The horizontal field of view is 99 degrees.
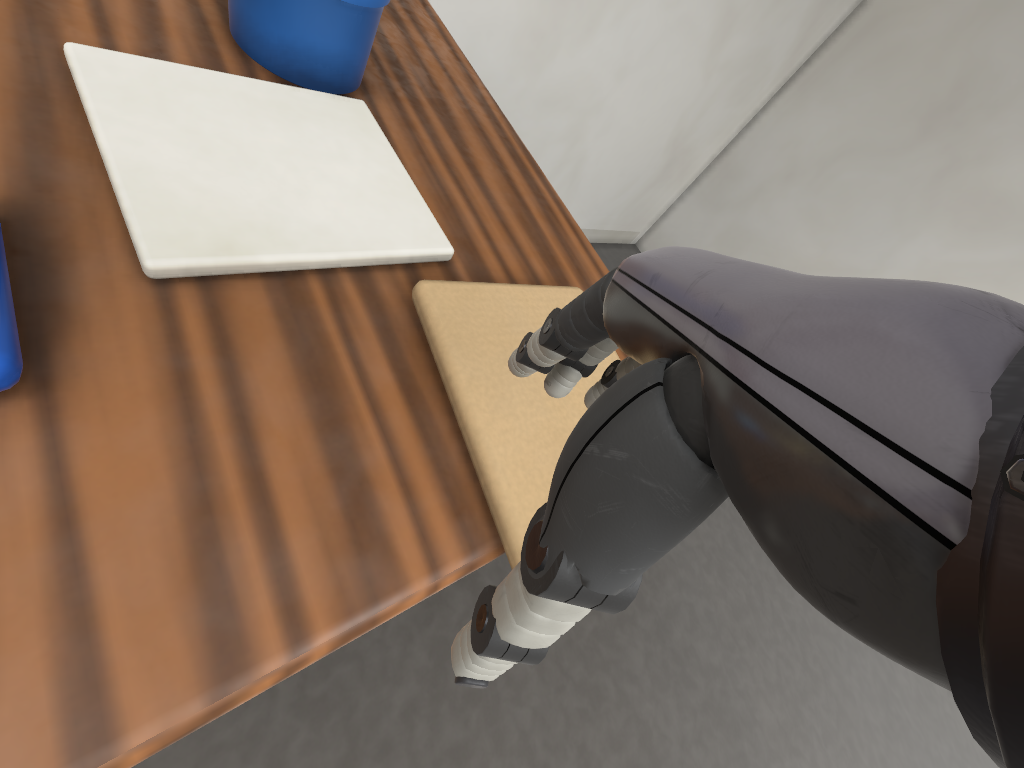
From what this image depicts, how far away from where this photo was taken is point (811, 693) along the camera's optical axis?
4.734 feet

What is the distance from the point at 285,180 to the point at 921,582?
18.48 inches

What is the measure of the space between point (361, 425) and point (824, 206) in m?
2.23

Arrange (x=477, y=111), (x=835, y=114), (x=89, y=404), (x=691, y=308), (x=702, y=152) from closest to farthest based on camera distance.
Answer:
(x=691, y=308)
(x=89, y=404)
(x=477, y=111)
(x=835, y=114)
(x=702, y=152)

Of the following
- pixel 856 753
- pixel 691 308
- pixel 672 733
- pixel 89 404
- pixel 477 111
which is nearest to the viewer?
pixel 691 308

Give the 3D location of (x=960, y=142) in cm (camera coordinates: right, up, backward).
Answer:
(156.6, 84.3, -152.0)

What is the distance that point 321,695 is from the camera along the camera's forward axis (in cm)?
83.4

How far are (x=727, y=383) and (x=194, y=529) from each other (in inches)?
11.48

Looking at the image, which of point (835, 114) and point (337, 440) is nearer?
point (337, 440)

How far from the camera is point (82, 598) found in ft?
0.69

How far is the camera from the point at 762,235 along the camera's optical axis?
2.03 metres

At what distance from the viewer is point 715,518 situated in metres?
1.65

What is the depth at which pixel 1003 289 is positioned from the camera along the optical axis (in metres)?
1.51

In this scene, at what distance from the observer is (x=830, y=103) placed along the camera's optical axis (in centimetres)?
176.1

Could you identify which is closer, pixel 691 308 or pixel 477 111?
pixel 691 308

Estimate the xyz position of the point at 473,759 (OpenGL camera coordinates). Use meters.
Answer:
(-0.080, -0.777, -0.900)

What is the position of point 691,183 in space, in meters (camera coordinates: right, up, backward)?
(0.920, 1.028, -2.231)

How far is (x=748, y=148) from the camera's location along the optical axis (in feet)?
6.59

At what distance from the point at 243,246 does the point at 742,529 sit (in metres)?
1.88

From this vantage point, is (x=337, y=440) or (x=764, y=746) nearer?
(x=337, y=440)

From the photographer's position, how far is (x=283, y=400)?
30.8 cm

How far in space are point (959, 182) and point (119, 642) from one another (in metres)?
2.37
